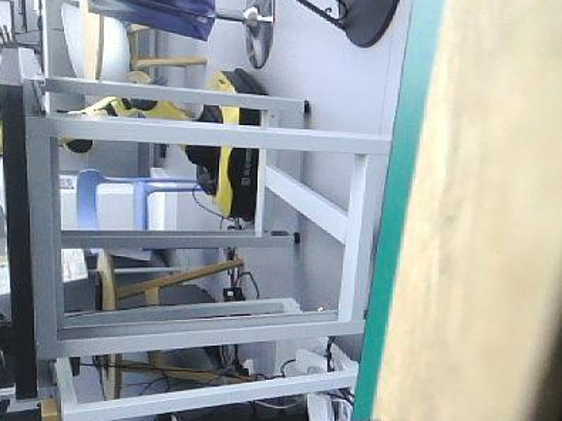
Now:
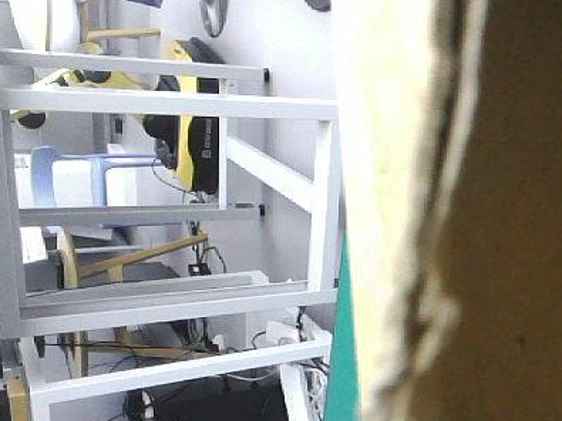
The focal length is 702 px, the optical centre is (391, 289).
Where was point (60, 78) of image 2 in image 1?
[108, 106]
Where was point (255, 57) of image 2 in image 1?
[296, 89]
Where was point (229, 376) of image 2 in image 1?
[257, 403]
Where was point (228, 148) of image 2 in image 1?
[266, 177]
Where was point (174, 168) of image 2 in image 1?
[213, 194]
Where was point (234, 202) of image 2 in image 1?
[269, 229]
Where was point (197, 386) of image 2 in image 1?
[225, 412]
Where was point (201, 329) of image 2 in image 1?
[232, 354]
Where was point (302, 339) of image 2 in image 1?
[330, 368]
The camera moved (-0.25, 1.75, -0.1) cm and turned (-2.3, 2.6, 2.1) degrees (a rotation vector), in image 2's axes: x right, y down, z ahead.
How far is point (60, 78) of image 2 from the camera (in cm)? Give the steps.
Match in image 1: (108, 106)
Lens distortion: small
With the camera's turn undone = (108, 106) rotated by (2.3, -2.6, -2.1) degrees = (59, 83)
Disparity in y = 83 - 78 = 5 px, too small to triangulate
Depth by eye ~ 314.0 cm
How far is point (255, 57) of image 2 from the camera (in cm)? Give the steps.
Match in image 1: (296, 89)
Lens distortion: small
With the camera's turn undone = (296, 89) rotated by (2.3, -2.6, -2.1) degrees = (254, 61)
Disparity in y = 61 - 57 = 4 px, too small to triangulate
Depth by eye ~ 309.9 cm
